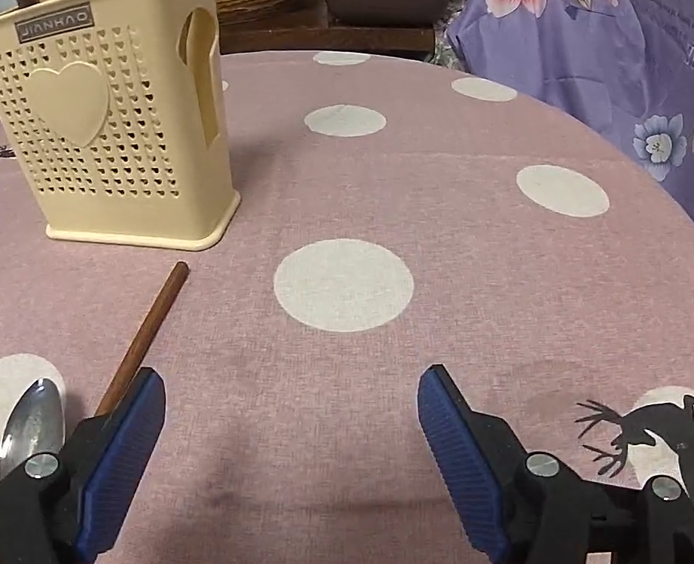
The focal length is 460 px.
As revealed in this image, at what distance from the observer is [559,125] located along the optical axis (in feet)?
1.271

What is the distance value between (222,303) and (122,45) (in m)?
0.138

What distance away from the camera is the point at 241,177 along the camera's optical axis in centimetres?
31.8

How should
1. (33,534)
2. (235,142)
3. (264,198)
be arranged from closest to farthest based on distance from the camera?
(33,534) < (264,198) < (235,142)

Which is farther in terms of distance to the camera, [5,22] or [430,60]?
[430,60]

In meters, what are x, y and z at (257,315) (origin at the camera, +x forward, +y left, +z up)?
(0.223, 0.043, -0.017)

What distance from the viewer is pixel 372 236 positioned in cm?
26.8

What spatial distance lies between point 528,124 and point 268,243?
0.277 meters

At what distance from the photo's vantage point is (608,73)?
65.1 centimetres

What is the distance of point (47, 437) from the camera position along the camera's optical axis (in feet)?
0.492

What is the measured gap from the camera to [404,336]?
0.701ft

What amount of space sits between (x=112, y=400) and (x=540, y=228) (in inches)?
10.12

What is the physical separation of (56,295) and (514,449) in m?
0.249

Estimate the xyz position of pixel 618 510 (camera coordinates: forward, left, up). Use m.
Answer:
(0.071, -0.054, -0.045)

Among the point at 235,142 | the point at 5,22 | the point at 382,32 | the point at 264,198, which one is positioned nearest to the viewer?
the point at 5,22

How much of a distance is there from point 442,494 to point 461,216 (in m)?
0.176

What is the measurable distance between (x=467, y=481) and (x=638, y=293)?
207 millimetres

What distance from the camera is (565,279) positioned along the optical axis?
240 mm

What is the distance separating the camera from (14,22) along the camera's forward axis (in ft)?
0.530

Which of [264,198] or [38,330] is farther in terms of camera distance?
[264,198]

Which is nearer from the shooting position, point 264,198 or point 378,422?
point 378,422

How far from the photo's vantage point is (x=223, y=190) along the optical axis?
0.894ft

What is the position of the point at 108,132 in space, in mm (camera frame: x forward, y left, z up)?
(209, 123, 78)
